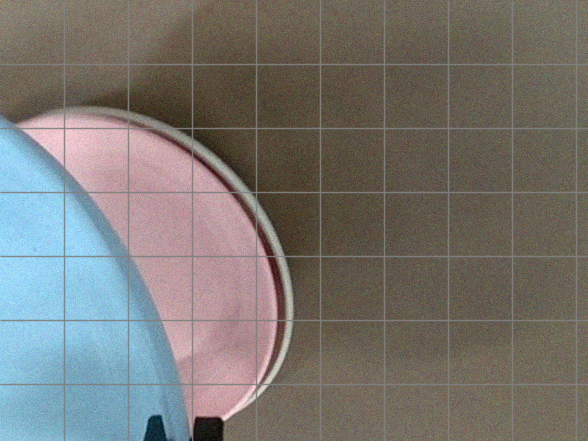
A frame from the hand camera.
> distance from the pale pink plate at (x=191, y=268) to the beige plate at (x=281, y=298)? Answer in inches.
About 1.9 inches.
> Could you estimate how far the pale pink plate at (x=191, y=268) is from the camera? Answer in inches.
About 12.0 inches.
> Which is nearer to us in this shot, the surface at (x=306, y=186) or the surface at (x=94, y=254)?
The surface at (x=94, y=254).
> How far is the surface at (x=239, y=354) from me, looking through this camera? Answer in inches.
About 12.4 inches.
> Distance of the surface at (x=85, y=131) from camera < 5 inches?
No.
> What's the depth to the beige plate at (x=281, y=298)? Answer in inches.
About 11.7 inches.
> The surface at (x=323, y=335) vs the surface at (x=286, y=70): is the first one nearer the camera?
No.
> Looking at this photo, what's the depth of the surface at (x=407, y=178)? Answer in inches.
About 11.8 inches.
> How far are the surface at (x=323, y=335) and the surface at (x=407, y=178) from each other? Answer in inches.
About 4.0 inches.
